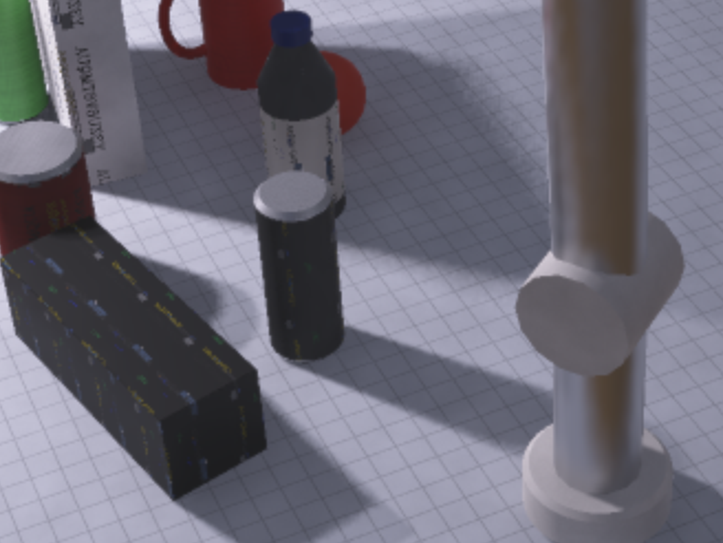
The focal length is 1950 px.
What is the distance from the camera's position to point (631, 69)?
1018 millimetres

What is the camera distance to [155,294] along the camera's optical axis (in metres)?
1.32

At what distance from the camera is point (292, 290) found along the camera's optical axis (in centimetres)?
132.0

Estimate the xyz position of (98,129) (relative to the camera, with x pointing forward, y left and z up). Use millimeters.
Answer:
(1509, 205, 111)

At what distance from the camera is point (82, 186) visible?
1405 millimetres

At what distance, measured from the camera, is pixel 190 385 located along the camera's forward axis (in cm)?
125.0

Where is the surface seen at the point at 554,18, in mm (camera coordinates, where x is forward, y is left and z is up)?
(1004, -100, 131)

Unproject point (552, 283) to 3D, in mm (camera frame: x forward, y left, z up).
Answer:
(1100, -108, -7)

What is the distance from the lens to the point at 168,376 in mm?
1257

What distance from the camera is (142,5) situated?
1.75 meters

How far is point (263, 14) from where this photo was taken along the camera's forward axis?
1592mm

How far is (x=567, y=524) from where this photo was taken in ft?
3.95
